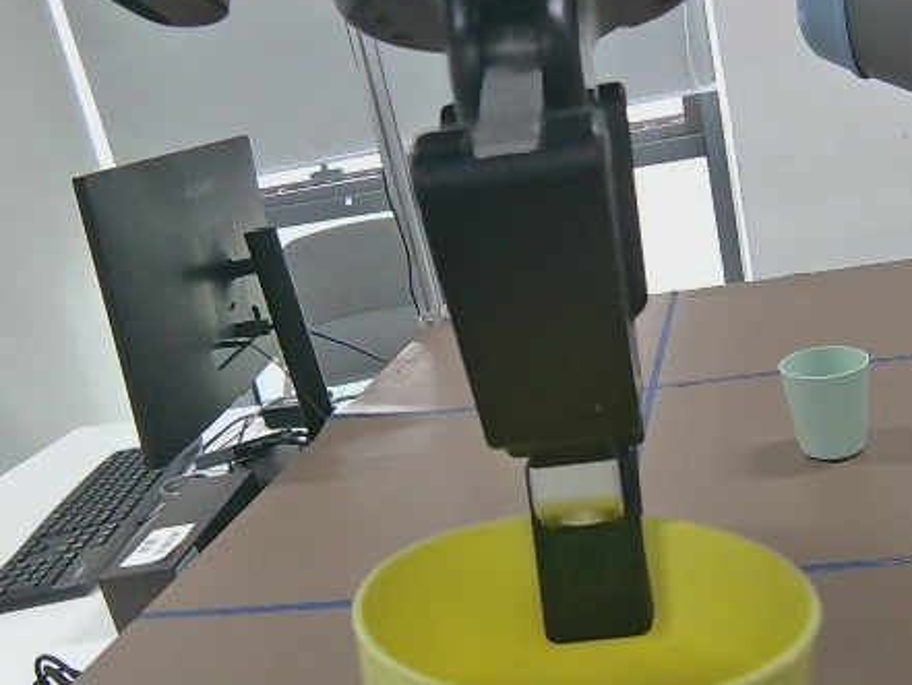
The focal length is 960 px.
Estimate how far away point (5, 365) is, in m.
2.310
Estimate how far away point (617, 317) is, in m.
0.148
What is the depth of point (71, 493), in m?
1.349
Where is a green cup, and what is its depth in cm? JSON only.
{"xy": [828, 379], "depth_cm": 81.8}
